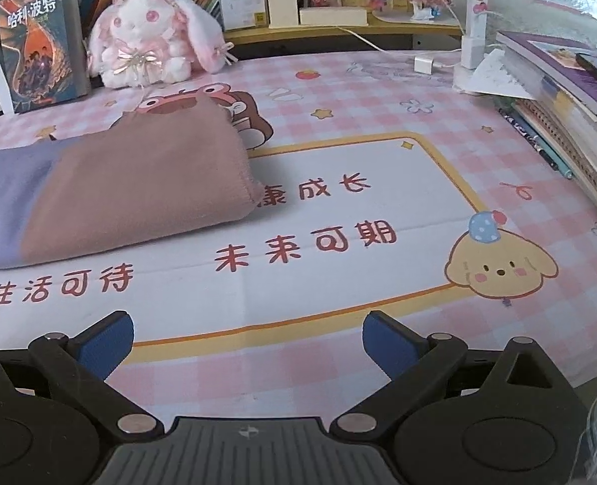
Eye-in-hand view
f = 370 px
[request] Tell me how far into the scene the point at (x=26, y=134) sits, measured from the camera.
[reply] The point at (x=26, y=134) sits about 17.7 in away.
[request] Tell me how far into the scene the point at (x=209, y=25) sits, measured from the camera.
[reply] The point at (x=209, y=25) sits about 19.3 in away.
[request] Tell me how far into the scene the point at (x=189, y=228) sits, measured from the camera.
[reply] The point at (x=189, y=228) sits about 10.7 in away.
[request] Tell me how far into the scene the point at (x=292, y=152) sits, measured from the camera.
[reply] The point at (x=292, y=152) sits about 14.1 in away.
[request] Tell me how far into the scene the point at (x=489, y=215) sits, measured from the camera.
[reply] The point at (x=489, y=215) sits about 11.3 in away.
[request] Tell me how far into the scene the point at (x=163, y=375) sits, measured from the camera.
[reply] The point at (x=163, y=375) sits about 7.7 in away.
